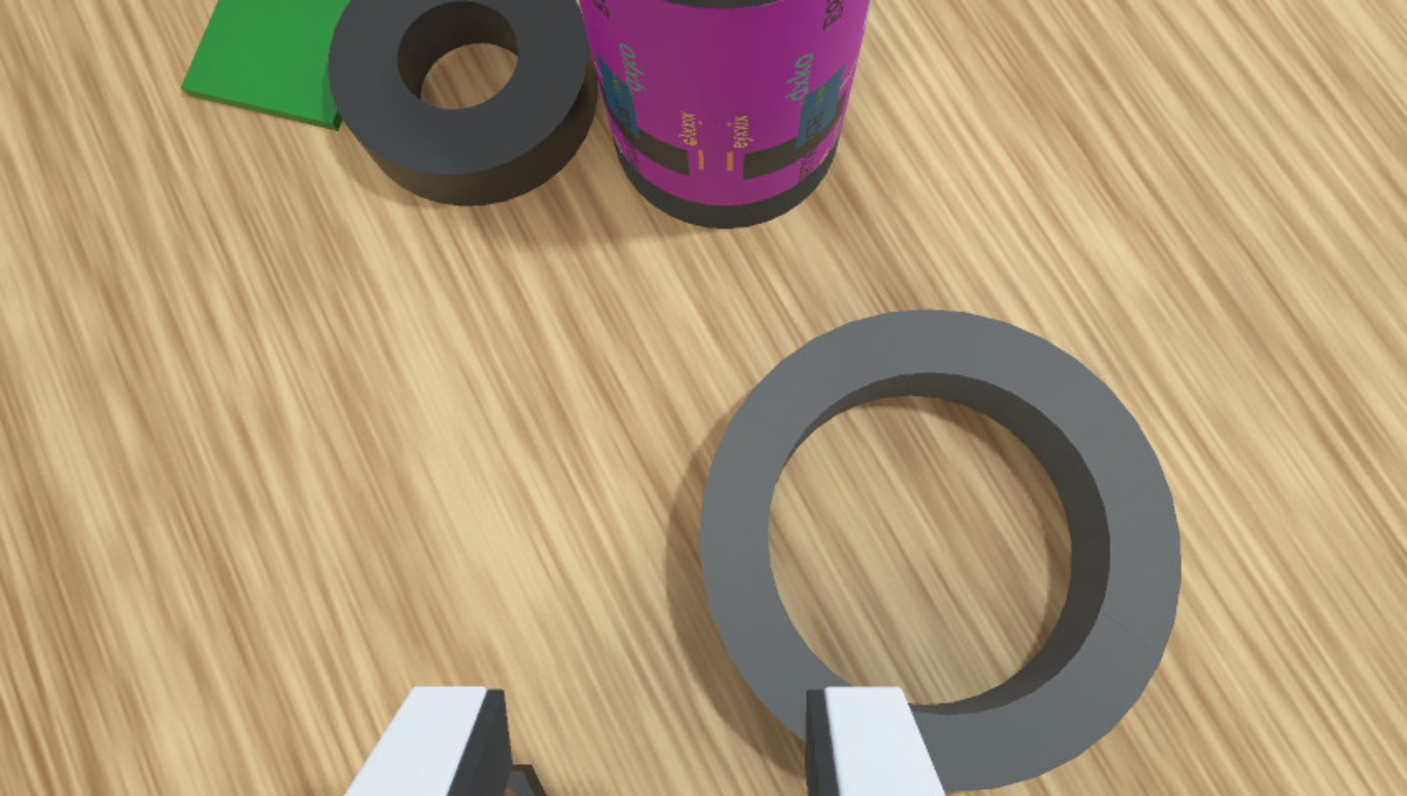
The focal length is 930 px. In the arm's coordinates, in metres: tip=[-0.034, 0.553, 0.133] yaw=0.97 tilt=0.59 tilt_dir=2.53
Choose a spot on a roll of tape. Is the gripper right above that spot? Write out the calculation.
Roll of tape: pixel (1087, 481)
Spot straight below the gripper: (692, 670)
Gap right in the image ≈ 0.092 m
Gap up in the image ≈ 0.043 m
Image right, in the arm's axes = (cos(yaw), sin(yaw)) = (cos(0.97), sin(0.97)) = (0.565, 0.825)
Image up, in the arm's axes = (-sin(yaw), cos(yaw)) = (-0.825, 0.565)
Move = gap right × image right + gap up × image up = 0.092 × (0.565, 0.825) + 0.043 × (-0.825, 0.565) = (0.017, 0.100) m
Goal = tip + move = (-0.034, 0.553) + (0.017, 0.100) = (-0.017, 0.653) m
Length of the move = √(0.017² + 0.100²) = 0.101 m
Lined up (within 0.02 m)? 0.101 ≥ 0.02, so no
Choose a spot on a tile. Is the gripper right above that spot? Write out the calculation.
Tile: pixel (269, 58)
Spot straight below the gripper: (692, 670)
Gap right in the image ≈ -0.119 m
Gap up in the image ≈ 0.165 m
Image right, in the arm's axes = (cos(yaw), sin(yaw)) = (cos(0.97), sin(0.97)) = (0.565, 0.825)
Image up, in the arm's axes = (-sin(yaw), cos(yaw)) = (-0.825, 0.565)
Move = gap right × image right + gap up × image up = -0.119 × (0.565, 0.825) + 0.165 × (-0.825, 0.565) = (-0.203, -0.005) m
Goal = tip + move = (-0.034, 0.553) + (-0.203, -0.005) = (-0.237, 0.548) m
Length of the move = √((-0.203)² + (-0.005)²) = 0.203 m
Lined up (within 0.02 m)? 0.203 ≥ 0.02, so no
